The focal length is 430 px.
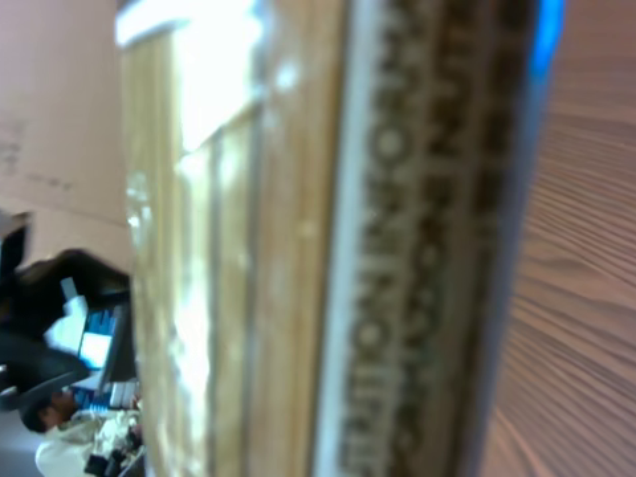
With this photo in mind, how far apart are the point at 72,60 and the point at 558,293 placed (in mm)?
858

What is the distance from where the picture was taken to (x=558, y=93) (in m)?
0.35

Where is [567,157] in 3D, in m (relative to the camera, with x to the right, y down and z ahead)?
(0.180, -0.059, 0.325)

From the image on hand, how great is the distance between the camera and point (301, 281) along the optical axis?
0.182 feet

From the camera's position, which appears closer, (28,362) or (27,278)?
(28,362)

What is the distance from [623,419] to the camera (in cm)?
24.8

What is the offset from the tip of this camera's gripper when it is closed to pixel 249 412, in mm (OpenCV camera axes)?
(-1, -10, -35)

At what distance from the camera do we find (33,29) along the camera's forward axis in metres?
0.73

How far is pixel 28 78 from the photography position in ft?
2.47

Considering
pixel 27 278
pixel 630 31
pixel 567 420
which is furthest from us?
pixel 27 278

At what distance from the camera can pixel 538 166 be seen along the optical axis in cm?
34.7

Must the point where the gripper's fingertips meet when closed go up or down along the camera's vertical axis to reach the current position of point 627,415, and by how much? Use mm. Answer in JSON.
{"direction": "down", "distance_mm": 62}

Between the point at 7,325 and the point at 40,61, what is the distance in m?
0.64

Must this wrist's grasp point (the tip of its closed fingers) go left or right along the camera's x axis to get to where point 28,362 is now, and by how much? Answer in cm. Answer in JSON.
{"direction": "left", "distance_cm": 19.9}

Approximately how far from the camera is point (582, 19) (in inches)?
13.65

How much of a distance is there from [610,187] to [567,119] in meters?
0.07

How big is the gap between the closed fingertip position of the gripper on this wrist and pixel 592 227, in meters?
0.28

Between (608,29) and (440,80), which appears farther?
(608,29)

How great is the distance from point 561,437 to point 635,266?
0.366 feet

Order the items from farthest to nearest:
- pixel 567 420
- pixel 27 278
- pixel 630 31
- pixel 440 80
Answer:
pixel 27 278, pixel 630 31, pixel 567 420, pixel 440 80

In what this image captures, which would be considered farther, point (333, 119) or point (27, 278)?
point (27, 278)

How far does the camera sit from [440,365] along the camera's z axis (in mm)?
58

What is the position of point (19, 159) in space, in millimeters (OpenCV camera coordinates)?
(-582, -154, 784)

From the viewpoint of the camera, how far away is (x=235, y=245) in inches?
2.19

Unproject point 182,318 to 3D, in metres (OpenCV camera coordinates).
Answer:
(-0.020, 0.012, 0.061)

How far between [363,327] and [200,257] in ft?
0.08
